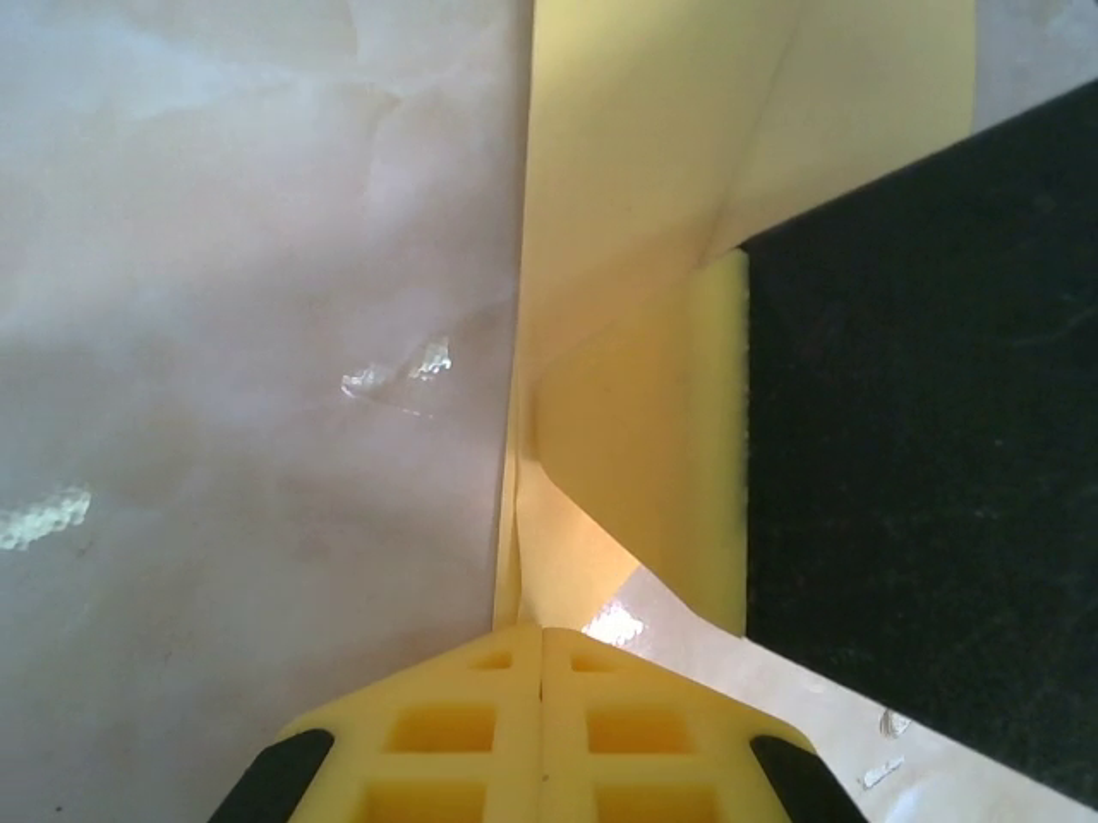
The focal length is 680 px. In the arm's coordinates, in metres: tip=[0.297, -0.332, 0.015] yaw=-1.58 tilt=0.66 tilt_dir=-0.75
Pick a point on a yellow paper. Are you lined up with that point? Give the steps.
Yellow paper: at (692, 120)
Going straight down, the gripper lands at: (534, 657)
Error right in the image ≈ 0.026 m
Error up in the image ≈ 0.082 m
Image right, in the arm's axes = (cos(yaw), sin(yaw)) = (cos(-1.58), sin(-1.58)) = (-0.009, -1.000)
Image up, in the arm's axes = (-sin(yaw), cos(yaw)) = (1.000, -0.009)
Move = error right · image right + error up · image up = 0.026 · (-0.009, -1.000) + 0.082 · (1.000, -0.009) = (0.082, -0.027) m
Goal = tip + move = (0.297, -0.332) + (0.082, -0.027) = (0.379, -0.359) m
Distance to move = √(0.082² + (-0.027)²) = 0.086 m
Lined up (within 0.02 m)? 0.086 ≥ 0.02, so no
